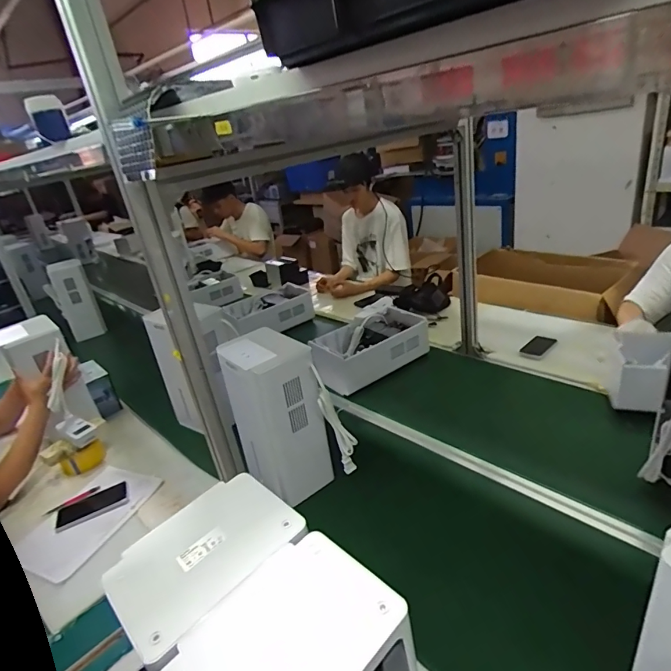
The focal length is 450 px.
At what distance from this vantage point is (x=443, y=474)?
1.03 meters

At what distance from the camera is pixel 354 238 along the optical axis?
2.35 metres

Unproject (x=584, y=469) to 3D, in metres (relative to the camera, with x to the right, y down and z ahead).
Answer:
(0.590, 0.317, 1.064)

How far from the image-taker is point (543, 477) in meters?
1.11

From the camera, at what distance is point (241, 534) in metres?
0.50

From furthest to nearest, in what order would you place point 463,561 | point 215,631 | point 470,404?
1. point 470,404
2. point 463,561
3. point 215,631

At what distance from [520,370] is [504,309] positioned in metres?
0.41

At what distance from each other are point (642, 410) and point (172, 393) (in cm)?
119.9

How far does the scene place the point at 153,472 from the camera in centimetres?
120.8

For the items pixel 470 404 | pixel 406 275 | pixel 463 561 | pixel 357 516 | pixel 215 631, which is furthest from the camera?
pixel 406 275

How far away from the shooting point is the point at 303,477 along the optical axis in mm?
1034

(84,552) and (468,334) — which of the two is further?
(468,334)

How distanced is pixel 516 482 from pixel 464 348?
58.5 centimetres

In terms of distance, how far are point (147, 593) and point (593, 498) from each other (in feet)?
3.15

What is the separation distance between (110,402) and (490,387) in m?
1.24

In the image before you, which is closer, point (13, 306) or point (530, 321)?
point (530, 321)

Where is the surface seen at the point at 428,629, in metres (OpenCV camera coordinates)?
(0.181, 0.573, 0.876)

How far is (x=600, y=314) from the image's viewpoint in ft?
5.03

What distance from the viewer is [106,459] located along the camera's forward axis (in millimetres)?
1243

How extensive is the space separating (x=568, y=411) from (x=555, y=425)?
57 mm

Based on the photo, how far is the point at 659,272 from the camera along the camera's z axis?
56.12 inches

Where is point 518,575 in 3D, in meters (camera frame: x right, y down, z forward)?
(0.354, 0.465, 0.869)

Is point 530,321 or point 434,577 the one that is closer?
point 434,577
